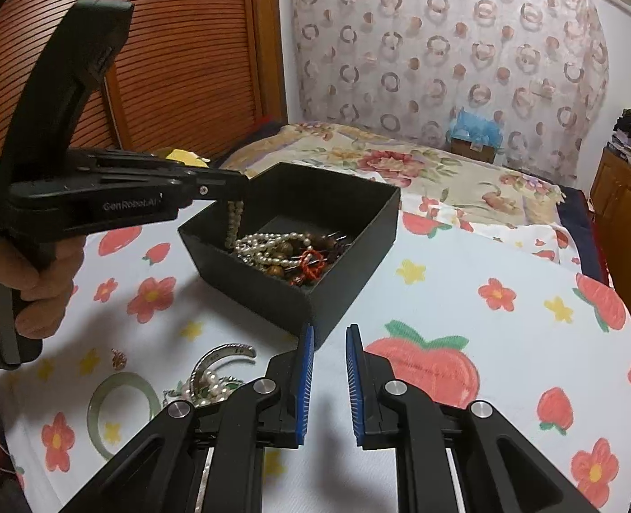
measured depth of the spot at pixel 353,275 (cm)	18.0
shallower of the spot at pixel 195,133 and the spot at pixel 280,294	spot at pixel 280,294
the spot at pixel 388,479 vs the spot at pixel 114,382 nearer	spot at pixel 388,479
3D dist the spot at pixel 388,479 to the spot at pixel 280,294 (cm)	12.0
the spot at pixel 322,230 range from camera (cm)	26.9
